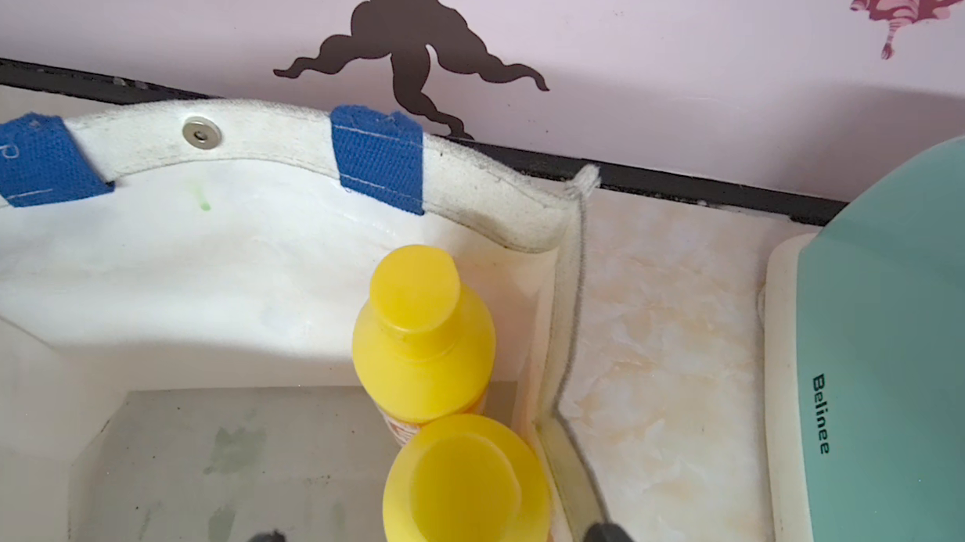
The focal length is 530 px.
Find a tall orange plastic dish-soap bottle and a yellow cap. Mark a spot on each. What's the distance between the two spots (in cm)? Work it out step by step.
Tall orange plastic dish-soap bottle: at (426, 332), depth ≈ 15.7 cm
Yellow cap: at (467, 489), depth ≈ 15.0 cm
Difference in the image plane ≈ 4.2 cm
Depth difference = 15.7 − 15.0 = 0.7 cm
Straight-line distance = √(difference in the image plane² + depth difference²) = √(4.2² + 0.7²) = 4.3 cm
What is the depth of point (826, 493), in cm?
29.4
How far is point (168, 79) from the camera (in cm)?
54.9
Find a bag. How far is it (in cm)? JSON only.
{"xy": [24, 394], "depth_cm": 28.7}
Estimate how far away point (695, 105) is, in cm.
44.0
